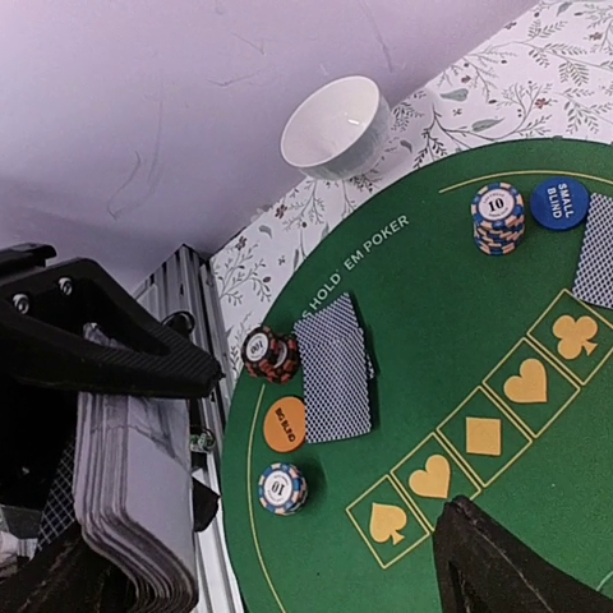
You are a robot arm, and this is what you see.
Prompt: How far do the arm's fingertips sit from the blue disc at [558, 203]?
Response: 303 millimetres

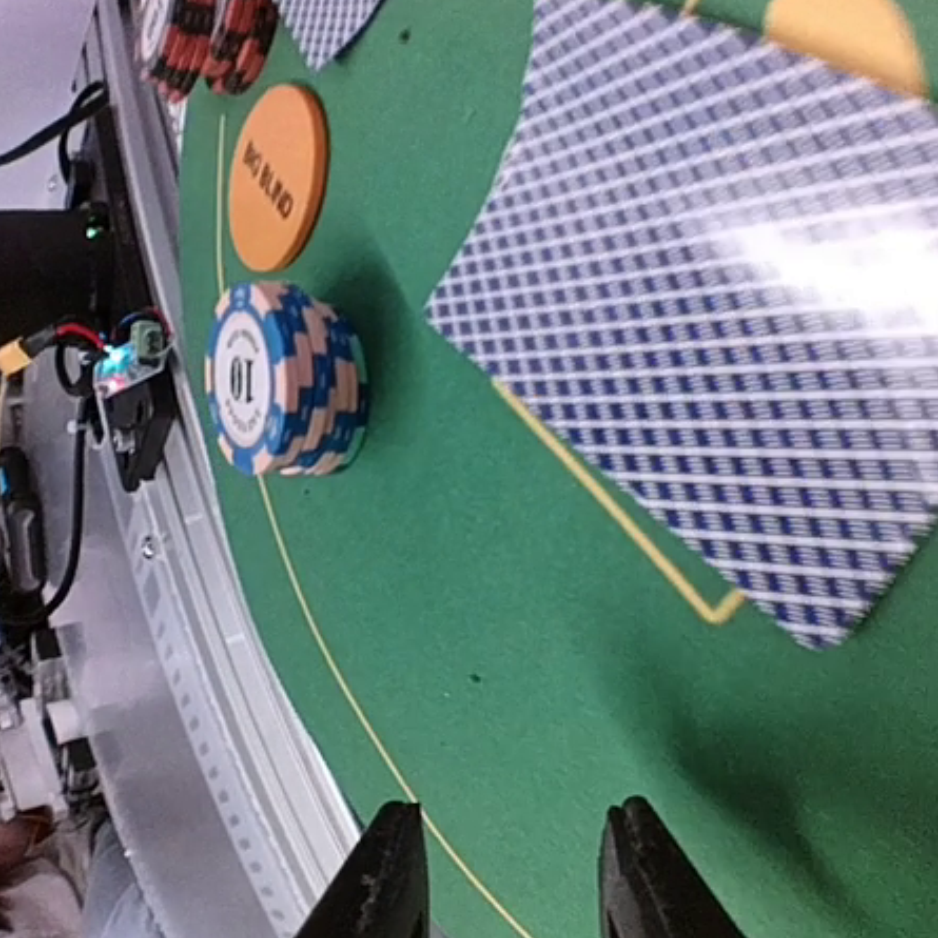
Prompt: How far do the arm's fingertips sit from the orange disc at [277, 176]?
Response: 151 millimetres

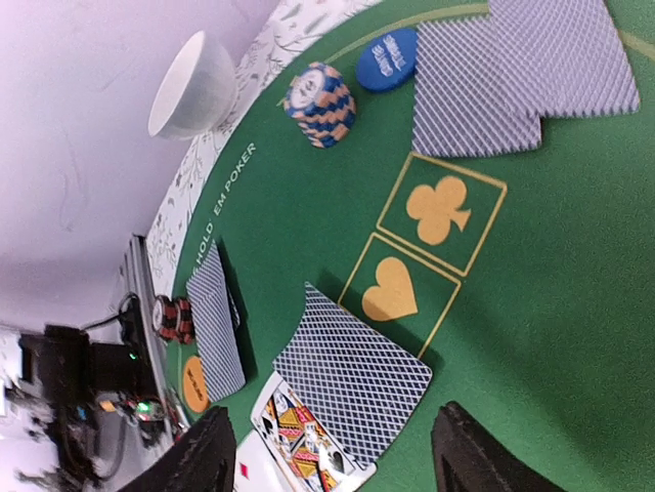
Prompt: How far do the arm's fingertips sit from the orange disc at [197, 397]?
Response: 214 millimetres

